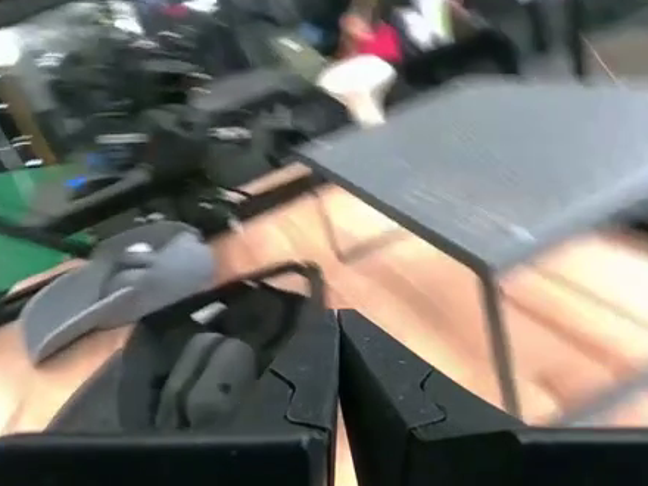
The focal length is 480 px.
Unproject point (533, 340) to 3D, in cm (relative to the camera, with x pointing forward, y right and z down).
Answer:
(36.1, 15.5, 7.3)

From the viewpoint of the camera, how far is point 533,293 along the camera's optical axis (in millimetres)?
406

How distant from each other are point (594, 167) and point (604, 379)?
144mm

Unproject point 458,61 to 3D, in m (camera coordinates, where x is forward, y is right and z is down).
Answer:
(2.987, 0.824, -1.121)

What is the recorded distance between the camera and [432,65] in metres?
2.931

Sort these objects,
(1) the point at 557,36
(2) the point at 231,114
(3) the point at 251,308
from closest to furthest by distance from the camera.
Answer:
1. (3) the point at 251,308
2. (2) the point at 231,114
3. (1) the point at 557,36

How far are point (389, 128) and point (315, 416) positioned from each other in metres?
0.427

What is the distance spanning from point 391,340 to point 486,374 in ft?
0.942

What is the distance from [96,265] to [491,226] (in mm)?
603

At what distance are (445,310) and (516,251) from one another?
0.211 metres

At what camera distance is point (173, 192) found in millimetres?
722

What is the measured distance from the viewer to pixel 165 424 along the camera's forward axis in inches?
15.18

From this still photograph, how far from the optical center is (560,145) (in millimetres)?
299

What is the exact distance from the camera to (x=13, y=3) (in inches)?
125.29

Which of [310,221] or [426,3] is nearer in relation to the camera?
[310,221]

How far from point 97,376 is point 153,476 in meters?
0.434

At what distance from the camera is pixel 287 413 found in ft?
0.199

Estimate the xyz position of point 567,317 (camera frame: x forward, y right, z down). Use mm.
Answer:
(372, 185, 57)

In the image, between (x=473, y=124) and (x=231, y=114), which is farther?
(x=231, y=114)

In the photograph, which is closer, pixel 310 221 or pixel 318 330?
pixel 318 330

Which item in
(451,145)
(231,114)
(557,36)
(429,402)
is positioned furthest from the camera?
(557,36)

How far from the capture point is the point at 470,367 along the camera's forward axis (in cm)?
35.6

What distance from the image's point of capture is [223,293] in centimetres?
47.3
